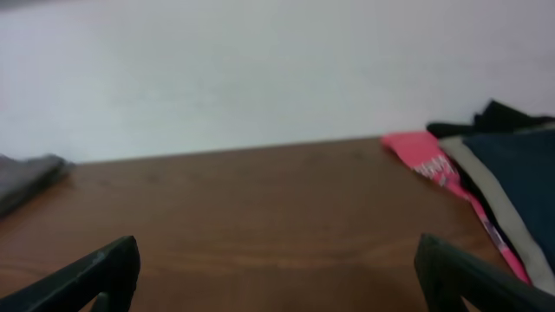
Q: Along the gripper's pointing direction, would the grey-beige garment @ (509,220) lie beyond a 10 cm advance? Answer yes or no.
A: Yes
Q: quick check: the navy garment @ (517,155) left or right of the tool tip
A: Right
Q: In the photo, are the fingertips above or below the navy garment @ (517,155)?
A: Below
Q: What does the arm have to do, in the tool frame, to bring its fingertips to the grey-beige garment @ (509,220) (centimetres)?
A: Right by 25.6 cm, down by 12.1 cm and forward by 17.8 cm
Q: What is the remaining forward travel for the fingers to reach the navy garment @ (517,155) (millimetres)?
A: 277 mm
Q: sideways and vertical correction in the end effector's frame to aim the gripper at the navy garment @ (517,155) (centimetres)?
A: Right by 33.0 cm and down by 8.8 cm
